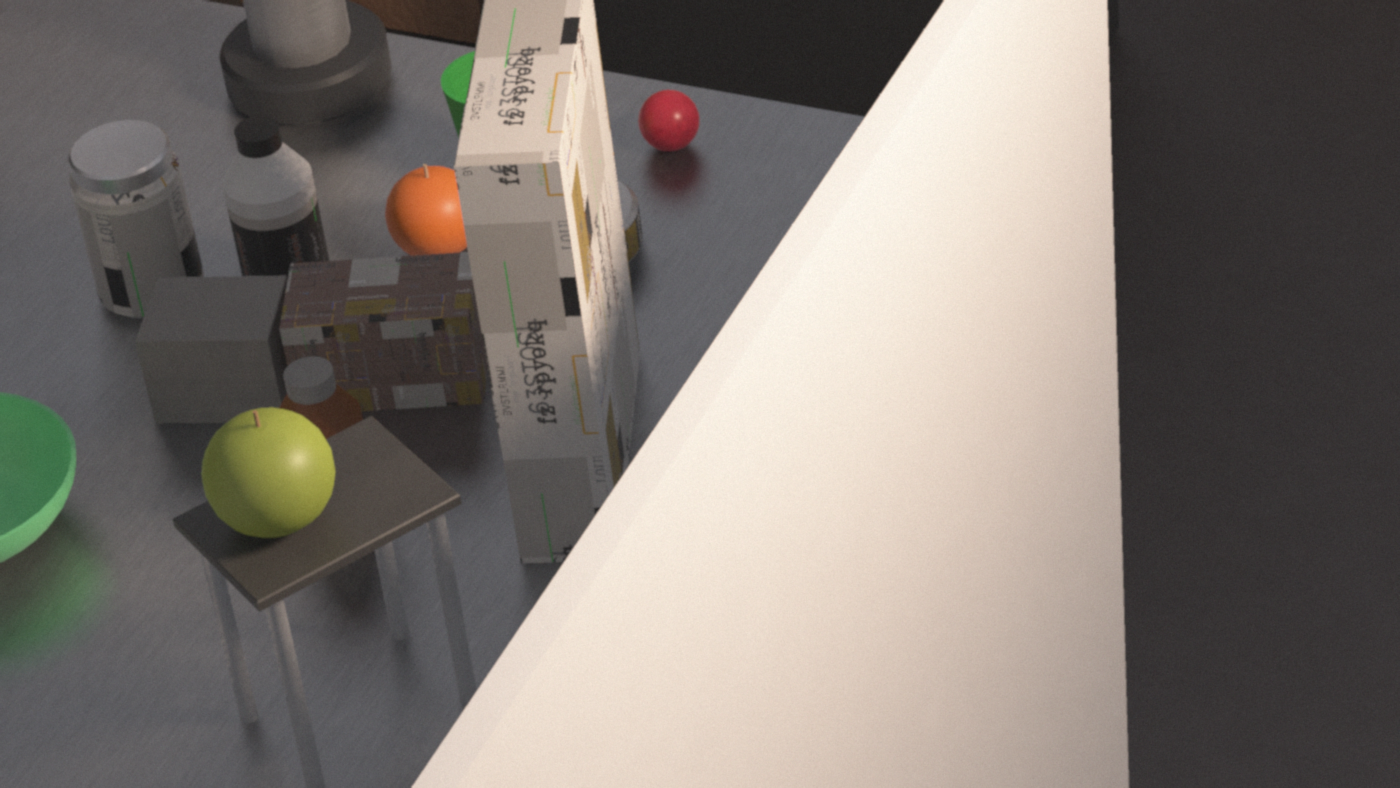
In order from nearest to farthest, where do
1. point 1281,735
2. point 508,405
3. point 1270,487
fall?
1. point 508,405
2. point 1281,735
3. point 1270,487

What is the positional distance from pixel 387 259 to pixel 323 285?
46 mm

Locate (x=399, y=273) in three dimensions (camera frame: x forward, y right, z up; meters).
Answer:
(2.321, -0.193, 0.077)

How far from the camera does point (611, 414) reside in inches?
86.33

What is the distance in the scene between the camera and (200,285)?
2338 millimetres

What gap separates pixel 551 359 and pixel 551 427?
0.052 m

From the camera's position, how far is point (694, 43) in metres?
3.755

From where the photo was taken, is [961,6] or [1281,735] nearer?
[961,6]

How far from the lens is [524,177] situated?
6.614ft

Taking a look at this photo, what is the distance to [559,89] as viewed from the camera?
2.062 m

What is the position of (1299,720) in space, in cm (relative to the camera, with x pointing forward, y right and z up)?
(326.3, 54.2, -29.5)

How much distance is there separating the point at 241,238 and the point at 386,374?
16.0 cm

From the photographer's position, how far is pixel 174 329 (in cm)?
230.4

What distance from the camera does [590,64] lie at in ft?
7.076

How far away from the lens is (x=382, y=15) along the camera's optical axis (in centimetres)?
428.0

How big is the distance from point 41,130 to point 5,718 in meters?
0.618

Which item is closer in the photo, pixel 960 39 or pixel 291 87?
pixel 960 39

